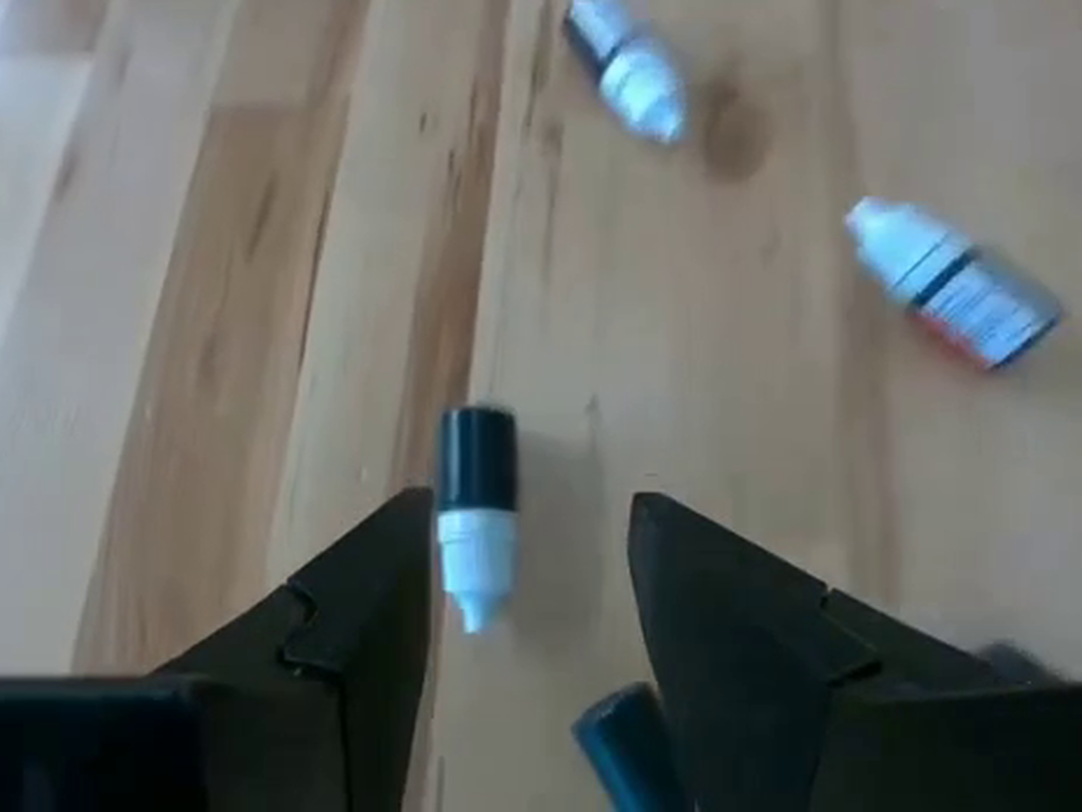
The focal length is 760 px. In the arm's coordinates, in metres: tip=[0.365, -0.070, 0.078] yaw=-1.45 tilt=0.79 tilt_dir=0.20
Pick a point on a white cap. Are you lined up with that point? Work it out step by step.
White cap: at (476, 556)
Going straight down, the gripper lands at: (548, 609)
Gap right in the picture ≈ -0.015 m
Gap up in the picture ≈ 0.009 m
Picture right, in the arm's axes = (cos(yaw), sin(yaw)) = (cos(-1.45), sin(-1.45)) = (0.121, -0.993)
Picture up, in the arm's axes = (-sin(yaw), cos(yaw)) = (0.993, 0.121)
Move = gap right × picture right + gap up × picture up = -0.015 × (0.121, -0.993) + 0.009 × (0.993, 0.121) = (0.007, 0.016) m
Target = tip + move = (0.365, -0.070) + (0.007, 0.016) = (0.372, -0.054) m
Distance to move = √(0.007² + 0.016²) = 0.017 m
Lined up (within 0.02 m)? 0.017 < 0.02, so yes
